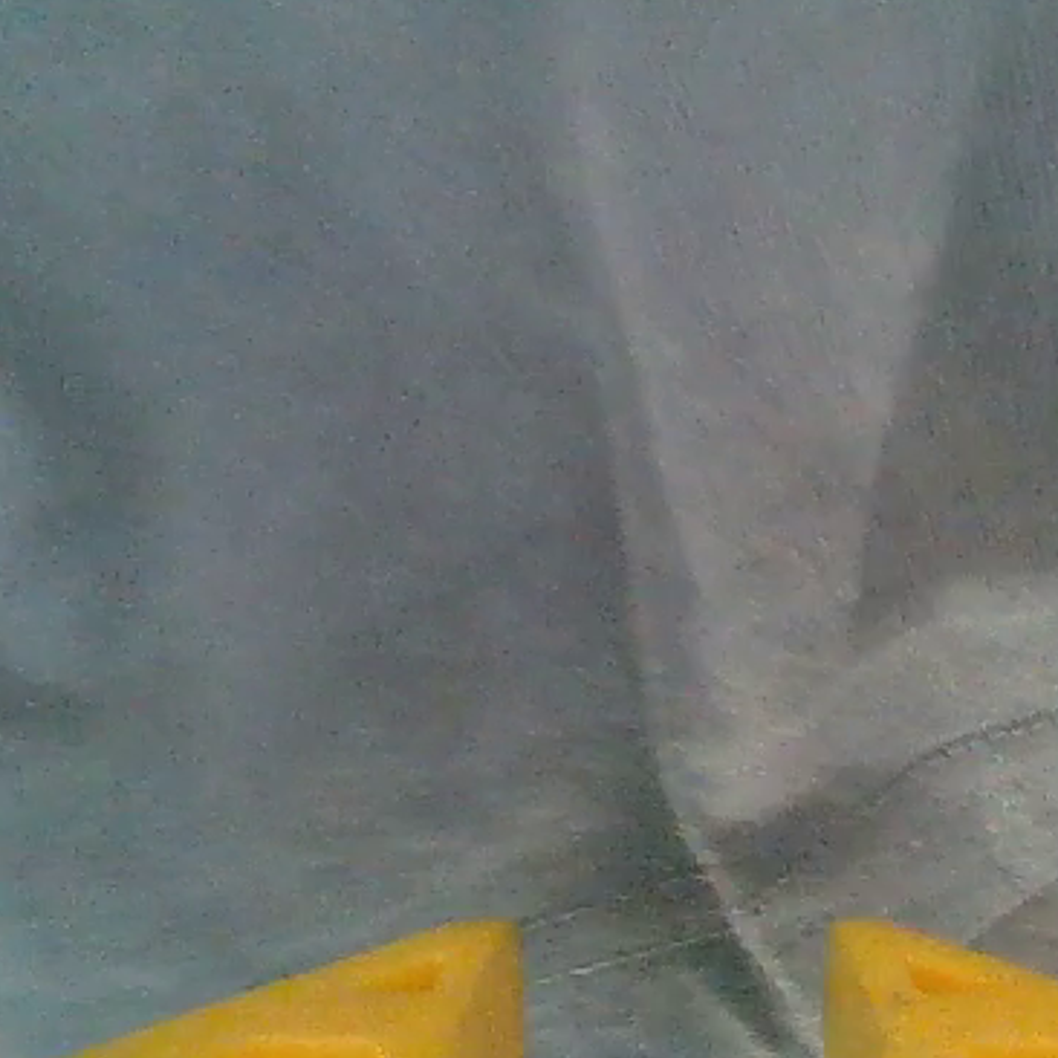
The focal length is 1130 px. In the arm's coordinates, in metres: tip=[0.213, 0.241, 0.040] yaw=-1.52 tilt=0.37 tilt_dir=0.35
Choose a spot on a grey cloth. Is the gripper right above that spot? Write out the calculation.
Grey cloth: at (672, 414)
Spot straight below the gripper: (704, 862)
Gap right in the picture ~ -0.004 m
Gap up in the picture ~ 0.046 m
Picture right, in the arm's axes = (cos(yaw), sin(yaw)) = (cos(-1.52), sin(-1.52)) = (0.051, -0.999)
Picture up, in the arm's axes = (-sin(yaw), cos(yaw)) = (0.999, 0.051)
Move = gap right * picture right + gap up * picture up = -0.004 * (0.051, -0.999) + 0.046 * (0.999, 0.051) = (0.046, 0.006) m
Target = tip + move = (0.213, 0.241) + (0.046, 0.006) = (0.259, 0.247) m
Length of the move = sqrt(0.046**2 + 0.006**2) = 0.046 m
Lined up (within 0.02 m)? 0.046 >= 0.02, so no
